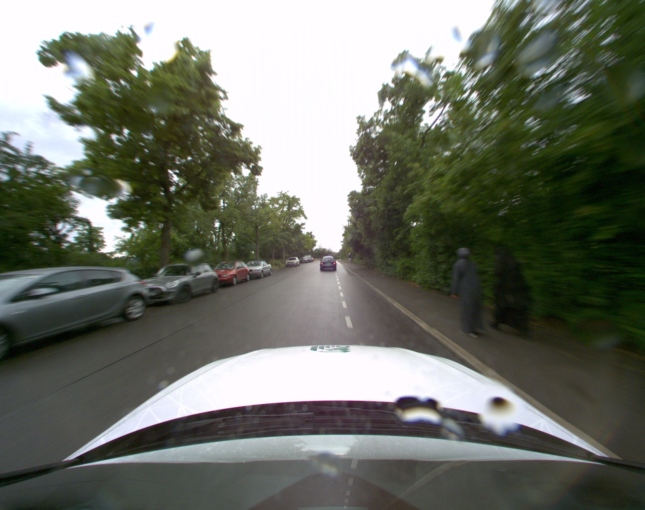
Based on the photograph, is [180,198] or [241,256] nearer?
[180,198]

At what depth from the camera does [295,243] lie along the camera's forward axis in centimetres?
5127

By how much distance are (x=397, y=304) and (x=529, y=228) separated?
11.8ft

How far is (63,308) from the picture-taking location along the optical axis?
4707 millimetres

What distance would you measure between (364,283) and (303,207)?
112 feet

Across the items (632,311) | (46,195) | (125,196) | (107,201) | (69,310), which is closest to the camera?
(632,311)

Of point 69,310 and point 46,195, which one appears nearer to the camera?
point 69,310

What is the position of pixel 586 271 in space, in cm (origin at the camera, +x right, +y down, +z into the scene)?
(420, 28, 391)

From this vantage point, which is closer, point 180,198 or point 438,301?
point 438,301

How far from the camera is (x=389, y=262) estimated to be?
1467cm

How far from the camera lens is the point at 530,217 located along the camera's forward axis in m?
4.28

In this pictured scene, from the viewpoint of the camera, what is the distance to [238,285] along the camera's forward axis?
13807mm

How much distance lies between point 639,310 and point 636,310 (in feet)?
0.22

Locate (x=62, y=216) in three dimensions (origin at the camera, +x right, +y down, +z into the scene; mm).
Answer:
(-14372, -1985, 13099)

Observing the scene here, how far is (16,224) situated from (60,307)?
25.4ft

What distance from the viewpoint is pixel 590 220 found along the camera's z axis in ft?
10.9

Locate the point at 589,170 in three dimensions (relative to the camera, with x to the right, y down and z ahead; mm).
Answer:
(3734, -1158, 3434)

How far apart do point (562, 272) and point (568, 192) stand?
1.67m

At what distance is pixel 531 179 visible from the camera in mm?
4028

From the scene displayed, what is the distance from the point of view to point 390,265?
53.5 feet

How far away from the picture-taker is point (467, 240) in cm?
715

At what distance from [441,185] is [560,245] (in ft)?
7.60

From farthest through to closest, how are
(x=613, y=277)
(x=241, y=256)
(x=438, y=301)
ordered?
(x=241, y=256) → (x=438, y=301) → (x=613, y=277)
